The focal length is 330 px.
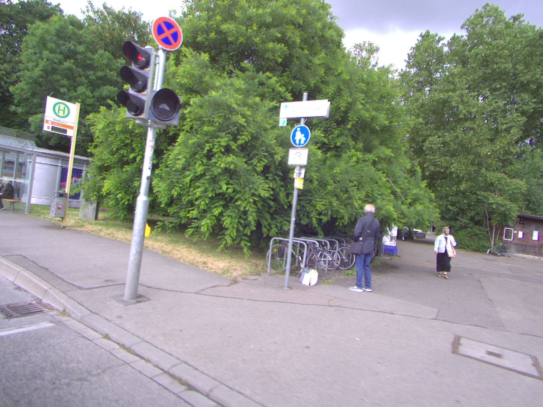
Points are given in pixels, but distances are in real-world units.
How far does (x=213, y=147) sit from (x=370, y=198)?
4583 millimetres

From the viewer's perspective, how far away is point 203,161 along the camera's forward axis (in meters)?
7.95

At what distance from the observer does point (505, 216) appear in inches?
819

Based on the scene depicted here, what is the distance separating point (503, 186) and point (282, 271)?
71.9ft

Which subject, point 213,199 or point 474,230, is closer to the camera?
point 213,199

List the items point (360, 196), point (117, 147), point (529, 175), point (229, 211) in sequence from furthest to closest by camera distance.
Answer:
point (529, 175) > point (117, 147) > point (360, 196) > point (229, 211)

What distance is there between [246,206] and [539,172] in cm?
2629

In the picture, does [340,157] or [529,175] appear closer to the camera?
[340,157]

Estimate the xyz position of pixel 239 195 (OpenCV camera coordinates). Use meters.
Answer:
(-0.72, -0.17, 7.57)

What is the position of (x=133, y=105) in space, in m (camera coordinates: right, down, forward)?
(-1.73, -1.18, 4.27)

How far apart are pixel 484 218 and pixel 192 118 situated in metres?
23.0

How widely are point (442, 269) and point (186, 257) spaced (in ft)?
26.2

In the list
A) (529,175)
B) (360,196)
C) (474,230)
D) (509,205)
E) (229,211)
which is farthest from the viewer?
(529,175)

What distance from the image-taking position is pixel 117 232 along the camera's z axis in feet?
32.8

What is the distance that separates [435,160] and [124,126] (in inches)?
979

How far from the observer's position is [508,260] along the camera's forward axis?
20059 mm

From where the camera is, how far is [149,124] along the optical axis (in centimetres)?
461

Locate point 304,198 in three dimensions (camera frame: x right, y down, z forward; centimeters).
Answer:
(90, -12, 897)

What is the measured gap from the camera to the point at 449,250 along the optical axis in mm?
10450

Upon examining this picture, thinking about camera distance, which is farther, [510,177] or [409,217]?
[510,177]

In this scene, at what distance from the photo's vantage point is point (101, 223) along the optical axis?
12.5 meters

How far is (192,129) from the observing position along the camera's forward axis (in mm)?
9247

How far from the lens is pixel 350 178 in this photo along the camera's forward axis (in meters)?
9.04
